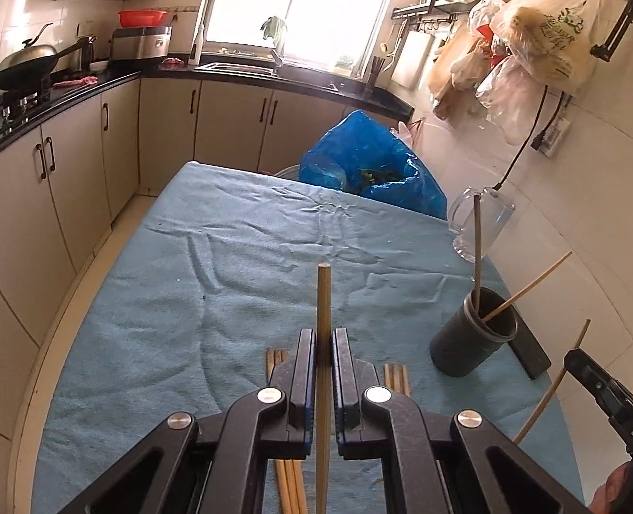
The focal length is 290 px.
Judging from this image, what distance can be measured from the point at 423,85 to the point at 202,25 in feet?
4.728

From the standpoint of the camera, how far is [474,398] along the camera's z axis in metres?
0.314

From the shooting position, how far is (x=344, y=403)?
0.075 meters

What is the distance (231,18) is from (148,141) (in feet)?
3.364

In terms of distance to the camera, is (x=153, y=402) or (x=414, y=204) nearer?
(x=153, y=402)

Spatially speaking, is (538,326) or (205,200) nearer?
(205,200)

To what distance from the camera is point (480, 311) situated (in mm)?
336

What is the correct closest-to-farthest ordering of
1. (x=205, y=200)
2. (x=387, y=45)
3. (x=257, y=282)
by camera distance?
1. (x=257, y=282)
2. (x=205, y=200)
3. (x=387, y=45)

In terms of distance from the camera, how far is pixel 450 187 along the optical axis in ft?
3.200

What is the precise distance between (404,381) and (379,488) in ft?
0.433

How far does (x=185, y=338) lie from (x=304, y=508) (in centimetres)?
20.8

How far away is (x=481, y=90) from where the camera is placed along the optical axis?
60.9 centimetres

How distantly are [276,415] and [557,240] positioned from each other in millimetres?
721

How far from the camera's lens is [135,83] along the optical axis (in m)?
1.070

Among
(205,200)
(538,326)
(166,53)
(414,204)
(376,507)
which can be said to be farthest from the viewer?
(166,53)

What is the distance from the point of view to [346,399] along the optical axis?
0.251ft

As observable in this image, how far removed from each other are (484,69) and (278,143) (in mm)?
1051

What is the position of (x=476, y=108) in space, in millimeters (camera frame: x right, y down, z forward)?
(556, -524, 820)

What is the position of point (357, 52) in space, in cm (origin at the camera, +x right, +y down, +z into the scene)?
(27.0, -139.8, 162.6)

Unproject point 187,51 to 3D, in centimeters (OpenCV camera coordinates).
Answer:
(-84.4, -133.6, 141.7)

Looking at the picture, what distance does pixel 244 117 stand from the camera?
4.371 ft

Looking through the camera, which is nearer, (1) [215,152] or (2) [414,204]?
(2) [414,204]

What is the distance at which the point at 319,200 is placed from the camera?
567 millimetres
